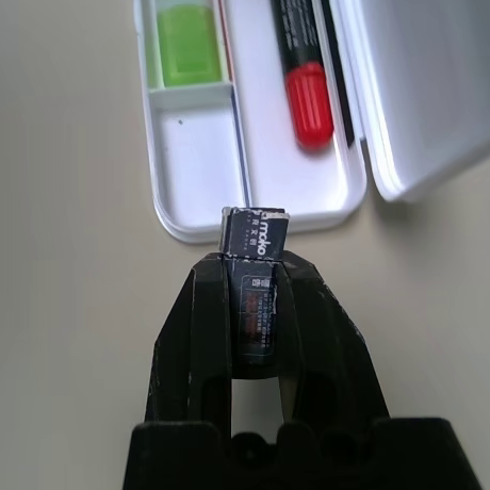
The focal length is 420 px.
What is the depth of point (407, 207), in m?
0.18
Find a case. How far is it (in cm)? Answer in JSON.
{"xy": [453, 69], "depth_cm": 11.4}
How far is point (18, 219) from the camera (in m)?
0.18
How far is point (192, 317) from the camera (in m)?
0.10
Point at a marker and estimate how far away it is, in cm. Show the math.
Pixel: (292, 3)
Endpoints: (283, 70), (322, 63)
Apparent size = √((322 - 283)² + (70 - 63)²) = 40 px
Actual size ≈ 1.6 cm
Distance = focal length · actual size / apparent size = 420 · 1.6 / 40 = 16.8 cm
